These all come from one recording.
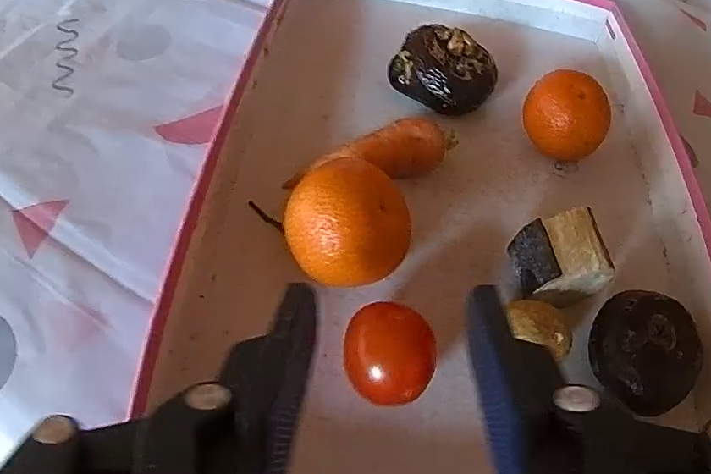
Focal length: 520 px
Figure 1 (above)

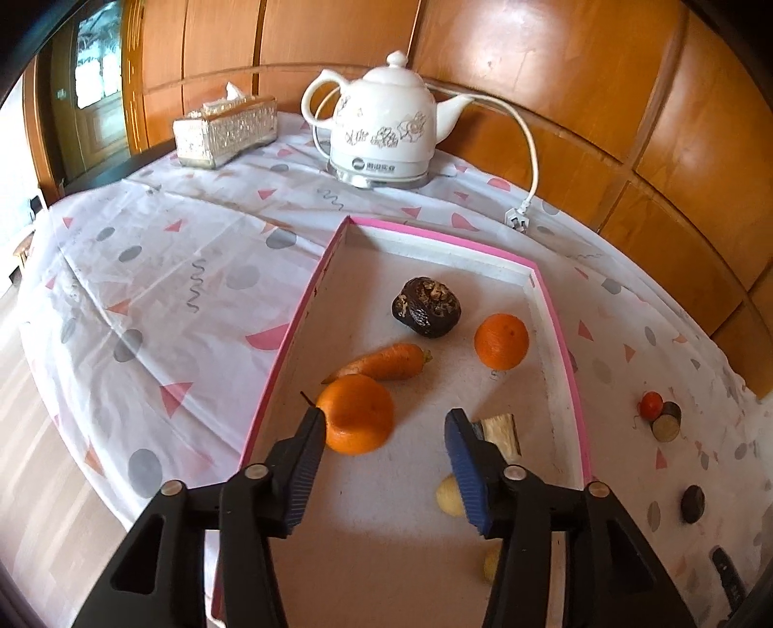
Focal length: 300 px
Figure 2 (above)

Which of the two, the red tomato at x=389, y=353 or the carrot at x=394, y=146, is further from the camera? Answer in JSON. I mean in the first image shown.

{"answer": "carrot"}

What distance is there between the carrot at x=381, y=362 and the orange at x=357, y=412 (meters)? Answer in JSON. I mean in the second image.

{"answer_m": 0.05}

